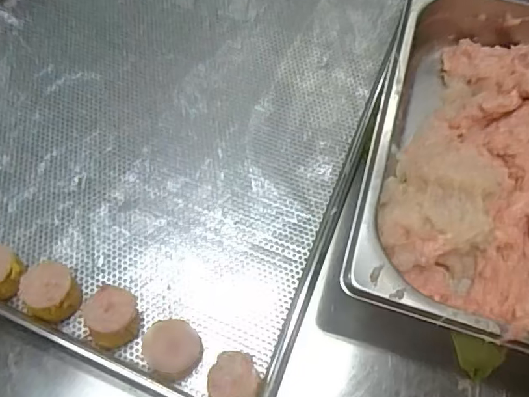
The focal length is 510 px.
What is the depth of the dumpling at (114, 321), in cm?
37.6
